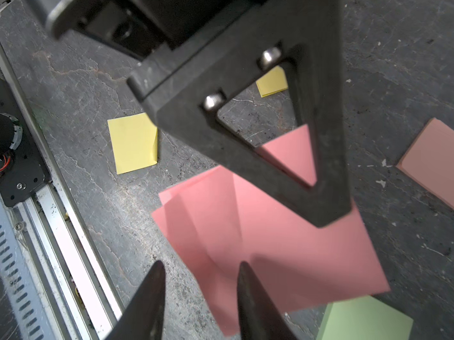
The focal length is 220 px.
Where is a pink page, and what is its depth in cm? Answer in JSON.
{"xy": [222, 224], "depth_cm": 9.6}
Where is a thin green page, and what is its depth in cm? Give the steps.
Position in the image: (357, 319)
Edge pixels: (323, 318), (410, 318)
Apparent size = 410 − 323 = 87 px
Physical size ≈ 9.5 cm
Distance from the camera = focal length × physical size / apparent size = 220 × 9.5 / 87 = 24.0 cm
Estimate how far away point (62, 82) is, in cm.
35.4
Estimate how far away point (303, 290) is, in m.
0.093
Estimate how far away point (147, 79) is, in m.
0.067
